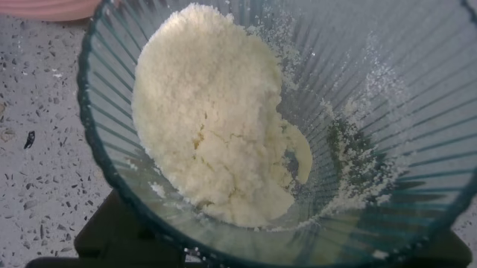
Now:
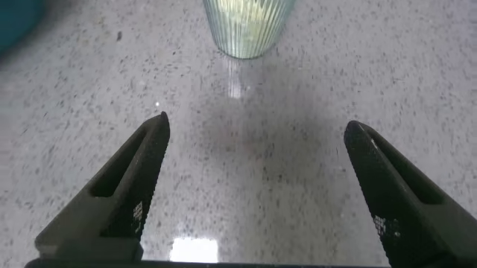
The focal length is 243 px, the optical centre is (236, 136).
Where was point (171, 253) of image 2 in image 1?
out of view
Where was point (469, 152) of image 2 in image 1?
out of view
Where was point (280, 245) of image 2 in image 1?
out of view
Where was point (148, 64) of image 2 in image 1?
[76, 194]
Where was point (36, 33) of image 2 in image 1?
out of view
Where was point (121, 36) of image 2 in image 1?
[34, 139]
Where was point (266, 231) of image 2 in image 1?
out of view
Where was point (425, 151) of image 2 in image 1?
out of view
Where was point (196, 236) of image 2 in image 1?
out of view
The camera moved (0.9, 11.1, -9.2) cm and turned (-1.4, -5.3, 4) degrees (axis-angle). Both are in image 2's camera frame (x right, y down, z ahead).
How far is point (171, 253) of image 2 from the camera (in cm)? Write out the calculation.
Same point in image 1: out of view, so can't triangulate
Depth by eye ≈ 21.8 cm
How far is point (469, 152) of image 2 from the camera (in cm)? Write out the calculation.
Same point in image 1: out of view, so can't triangulate
Depth by eye ≈ 23.9 cm
